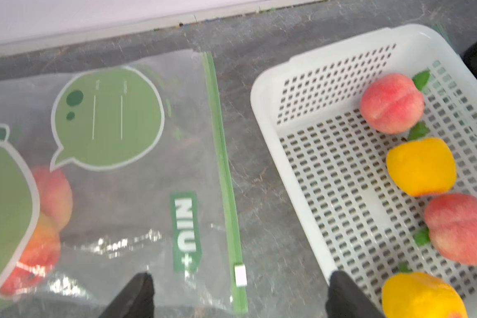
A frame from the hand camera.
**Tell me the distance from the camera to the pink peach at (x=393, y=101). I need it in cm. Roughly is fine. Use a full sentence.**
Looking through the camera, the pink peach at (x=393, y=101) is about 35 cm away.

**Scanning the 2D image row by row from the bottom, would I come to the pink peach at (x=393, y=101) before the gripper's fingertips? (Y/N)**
N.

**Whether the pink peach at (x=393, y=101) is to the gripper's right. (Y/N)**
Y

